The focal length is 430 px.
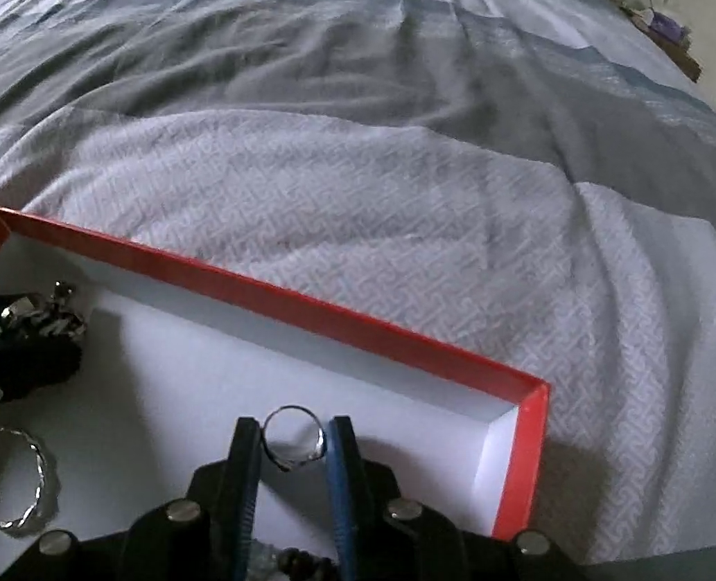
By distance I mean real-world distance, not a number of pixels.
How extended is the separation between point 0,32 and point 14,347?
0.48 meters

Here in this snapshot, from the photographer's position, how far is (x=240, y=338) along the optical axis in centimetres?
13.6

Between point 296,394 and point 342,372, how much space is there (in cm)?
1.6

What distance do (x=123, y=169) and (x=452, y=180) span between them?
0.15 m

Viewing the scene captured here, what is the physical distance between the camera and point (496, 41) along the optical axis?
308 millimetres

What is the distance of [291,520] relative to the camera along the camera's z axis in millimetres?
109

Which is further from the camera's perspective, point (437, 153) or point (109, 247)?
point (437, 153)

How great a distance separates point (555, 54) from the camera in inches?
12.60

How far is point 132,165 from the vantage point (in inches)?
6.99

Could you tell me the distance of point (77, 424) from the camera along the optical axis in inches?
4.50

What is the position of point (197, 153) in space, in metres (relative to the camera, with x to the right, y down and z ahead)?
(-0.073, -0.066, 0.183)

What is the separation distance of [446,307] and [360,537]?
0.10m

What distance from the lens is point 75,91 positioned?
21.0 centimetres

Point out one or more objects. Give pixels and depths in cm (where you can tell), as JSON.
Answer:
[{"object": "ring", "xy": [292, 433]}, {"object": "red box", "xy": [271, 295], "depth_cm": 10.7}]

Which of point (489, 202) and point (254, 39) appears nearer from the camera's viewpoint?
point (489, 202)

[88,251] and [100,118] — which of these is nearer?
[88,251]

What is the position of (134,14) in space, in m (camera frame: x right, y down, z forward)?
(-0.194, -0.264, 0.295)

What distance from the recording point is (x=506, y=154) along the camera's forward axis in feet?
0.66
